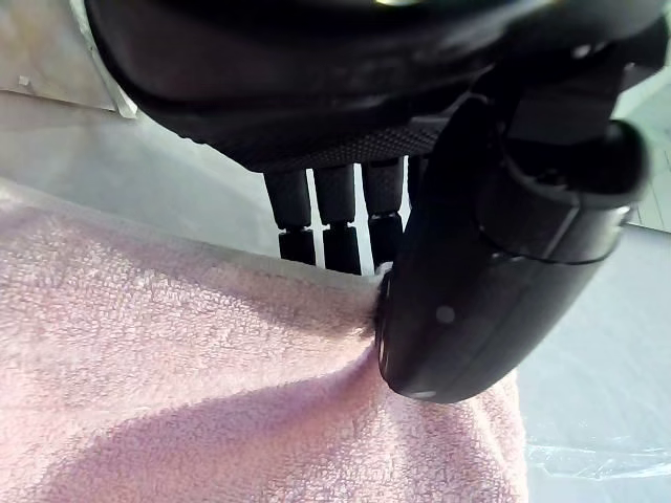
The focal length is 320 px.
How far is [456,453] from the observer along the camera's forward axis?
0.318ft

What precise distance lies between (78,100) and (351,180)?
0.20 metres

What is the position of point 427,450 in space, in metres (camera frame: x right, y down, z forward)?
(0.023, 0.057, 0.097)

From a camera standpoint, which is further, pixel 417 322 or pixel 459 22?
pixel 417 322

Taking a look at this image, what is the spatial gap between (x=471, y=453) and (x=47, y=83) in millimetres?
297

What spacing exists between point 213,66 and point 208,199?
18.7cm

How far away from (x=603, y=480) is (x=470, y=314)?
23.8 cm

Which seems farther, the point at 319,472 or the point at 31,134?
the point at 31,134

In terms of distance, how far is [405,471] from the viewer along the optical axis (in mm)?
94

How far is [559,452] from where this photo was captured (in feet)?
0.68

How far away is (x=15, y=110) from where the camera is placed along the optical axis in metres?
0.20

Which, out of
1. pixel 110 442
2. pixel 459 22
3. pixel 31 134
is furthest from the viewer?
pixel 31 134

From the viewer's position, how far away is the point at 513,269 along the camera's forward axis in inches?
1.86

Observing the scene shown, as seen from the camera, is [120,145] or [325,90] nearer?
[325,90]

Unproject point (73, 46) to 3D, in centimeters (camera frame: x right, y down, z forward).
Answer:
(-14.9, -11.7, 16.5)

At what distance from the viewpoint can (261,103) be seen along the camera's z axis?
49 millimetres

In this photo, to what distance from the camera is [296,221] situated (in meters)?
0.12

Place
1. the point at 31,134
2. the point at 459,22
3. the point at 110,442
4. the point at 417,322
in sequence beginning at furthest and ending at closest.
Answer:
the point at 31,134 > the point at 110,442 > the point at 417,322 > the point at 459,22

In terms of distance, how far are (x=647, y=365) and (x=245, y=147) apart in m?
0.31

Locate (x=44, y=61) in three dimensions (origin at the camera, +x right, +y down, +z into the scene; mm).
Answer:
(-177, -116, 176)

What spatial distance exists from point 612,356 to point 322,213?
0.25 m

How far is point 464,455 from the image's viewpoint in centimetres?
9.7

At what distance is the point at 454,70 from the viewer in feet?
0.14
